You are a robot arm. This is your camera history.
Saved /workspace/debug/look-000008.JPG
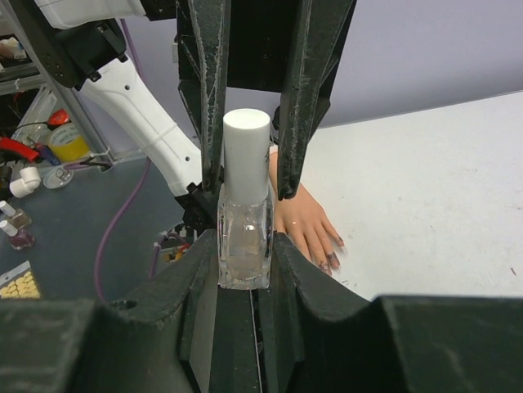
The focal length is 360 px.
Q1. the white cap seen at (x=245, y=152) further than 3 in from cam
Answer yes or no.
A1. Yes.

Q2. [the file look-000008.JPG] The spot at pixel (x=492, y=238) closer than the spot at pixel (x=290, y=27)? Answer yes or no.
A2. No.

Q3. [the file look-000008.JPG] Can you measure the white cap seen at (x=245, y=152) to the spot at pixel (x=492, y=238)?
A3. 23 in.

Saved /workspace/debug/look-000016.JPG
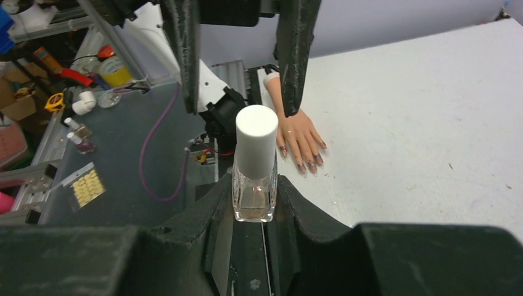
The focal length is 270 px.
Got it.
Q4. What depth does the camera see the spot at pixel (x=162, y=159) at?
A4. 25 in.

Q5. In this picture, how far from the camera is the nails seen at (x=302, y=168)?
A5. 22 in.

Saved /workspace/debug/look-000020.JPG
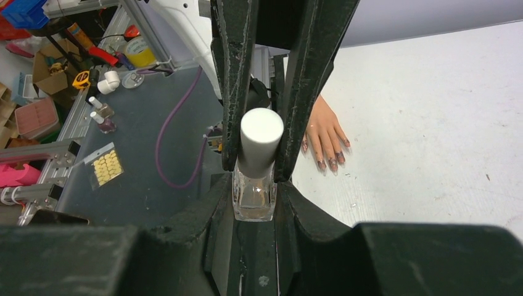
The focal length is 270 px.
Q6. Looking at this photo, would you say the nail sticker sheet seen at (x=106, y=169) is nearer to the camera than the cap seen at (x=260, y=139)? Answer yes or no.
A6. No.

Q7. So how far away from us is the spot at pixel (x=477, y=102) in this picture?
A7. 22 in.

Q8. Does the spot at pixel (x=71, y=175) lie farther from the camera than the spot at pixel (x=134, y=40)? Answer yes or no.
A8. No.

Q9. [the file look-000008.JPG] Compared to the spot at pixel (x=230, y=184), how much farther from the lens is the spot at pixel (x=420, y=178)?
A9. 21 in.

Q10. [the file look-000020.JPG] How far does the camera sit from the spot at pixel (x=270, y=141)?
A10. 4 in.

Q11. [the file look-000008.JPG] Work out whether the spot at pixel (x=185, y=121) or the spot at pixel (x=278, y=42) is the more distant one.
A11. The spot at pixel (x=185, y=121).

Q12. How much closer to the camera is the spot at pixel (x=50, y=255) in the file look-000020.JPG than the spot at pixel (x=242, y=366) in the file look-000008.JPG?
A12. 18 in.

